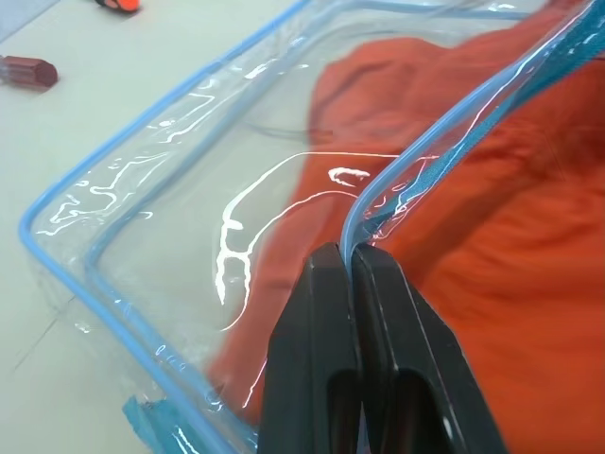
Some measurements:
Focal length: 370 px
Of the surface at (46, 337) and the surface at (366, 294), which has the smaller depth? the surface at (366, 294)
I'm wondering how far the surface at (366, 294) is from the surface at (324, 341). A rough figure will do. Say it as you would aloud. fifteen millimetres
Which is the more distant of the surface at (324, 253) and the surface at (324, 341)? the surface at (324, 253)
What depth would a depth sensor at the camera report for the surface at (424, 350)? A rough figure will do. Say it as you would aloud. sixty millimetres
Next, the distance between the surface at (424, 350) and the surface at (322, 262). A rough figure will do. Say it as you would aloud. twenty-seven millimetres
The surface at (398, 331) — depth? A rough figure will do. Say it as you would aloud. sixty-three millimetres
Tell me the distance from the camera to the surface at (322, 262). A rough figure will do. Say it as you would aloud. seventy-nine millimetres
